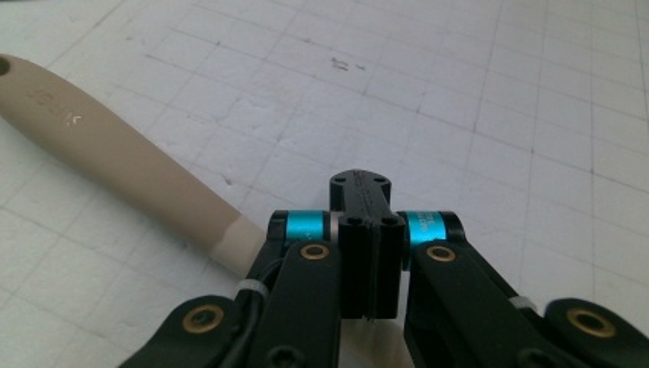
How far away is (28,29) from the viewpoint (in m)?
0.148

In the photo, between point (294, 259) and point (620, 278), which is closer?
point (294, 259)

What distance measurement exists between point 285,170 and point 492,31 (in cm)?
13.1

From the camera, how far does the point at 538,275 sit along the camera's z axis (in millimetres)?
111

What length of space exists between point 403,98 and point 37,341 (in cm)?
14.9

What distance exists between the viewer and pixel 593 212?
4.84 inches

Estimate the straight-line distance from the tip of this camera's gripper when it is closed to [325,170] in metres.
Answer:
0.019

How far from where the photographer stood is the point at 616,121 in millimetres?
145

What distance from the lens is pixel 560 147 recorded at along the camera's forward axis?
5.36 inches

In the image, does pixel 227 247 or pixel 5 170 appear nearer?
pixel 227 247

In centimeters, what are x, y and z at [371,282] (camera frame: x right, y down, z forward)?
(1.0, 2.0, 6.9)

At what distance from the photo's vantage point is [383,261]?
68mm

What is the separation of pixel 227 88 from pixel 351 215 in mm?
96

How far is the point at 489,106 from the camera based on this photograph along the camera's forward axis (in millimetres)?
144

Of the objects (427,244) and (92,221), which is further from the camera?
(92,221)

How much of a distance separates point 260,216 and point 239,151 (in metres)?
0.028

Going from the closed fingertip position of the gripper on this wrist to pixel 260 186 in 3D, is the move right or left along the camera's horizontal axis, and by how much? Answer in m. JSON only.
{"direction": "left", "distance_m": 0.032}

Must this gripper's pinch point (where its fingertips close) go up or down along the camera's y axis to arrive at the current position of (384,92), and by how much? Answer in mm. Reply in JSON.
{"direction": "up", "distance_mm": 47}

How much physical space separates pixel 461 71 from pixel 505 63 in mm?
24

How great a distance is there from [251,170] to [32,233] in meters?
0.072

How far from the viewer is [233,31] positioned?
0.156 metres

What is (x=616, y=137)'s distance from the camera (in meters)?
0.141

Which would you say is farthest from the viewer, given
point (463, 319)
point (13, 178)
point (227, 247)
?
point (13, 178)

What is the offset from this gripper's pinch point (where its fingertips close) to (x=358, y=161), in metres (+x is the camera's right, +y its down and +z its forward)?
(0.003, -0.016, 0.014)

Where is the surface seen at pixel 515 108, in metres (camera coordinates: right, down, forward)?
(0.083, -0.033, 0.145)

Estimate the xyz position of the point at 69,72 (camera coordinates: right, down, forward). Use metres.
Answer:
(-0.107, -0.047, 0.139)

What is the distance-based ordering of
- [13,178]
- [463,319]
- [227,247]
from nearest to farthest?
1. [463,319]
2. [227,247]
3. [13,178]
